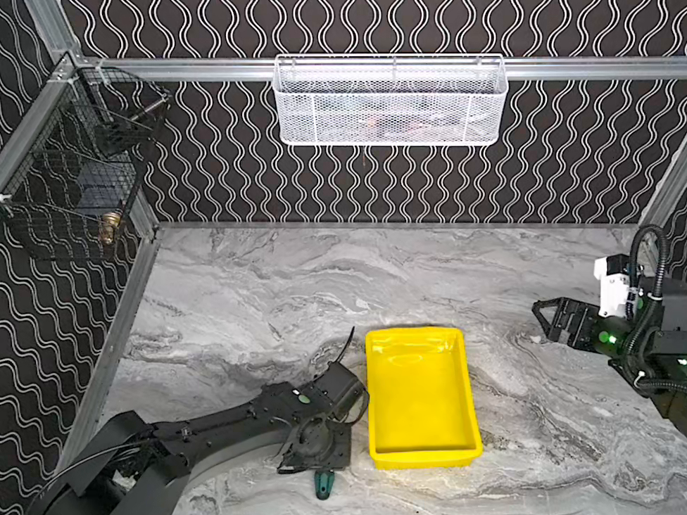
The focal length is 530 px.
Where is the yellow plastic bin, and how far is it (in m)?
(421, 401), 0.935 m
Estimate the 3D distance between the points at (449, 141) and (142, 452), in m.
0.700
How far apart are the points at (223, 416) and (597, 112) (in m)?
0.920
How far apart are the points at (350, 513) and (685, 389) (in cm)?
52.4
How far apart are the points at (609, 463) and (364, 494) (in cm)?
41.6
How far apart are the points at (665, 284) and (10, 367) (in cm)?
93.5
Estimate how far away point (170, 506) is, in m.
0.454
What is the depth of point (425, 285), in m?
1.127
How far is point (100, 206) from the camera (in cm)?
86.0
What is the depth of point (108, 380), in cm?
100.0
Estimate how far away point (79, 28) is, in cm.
91.4
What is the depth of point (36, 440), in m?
0.876
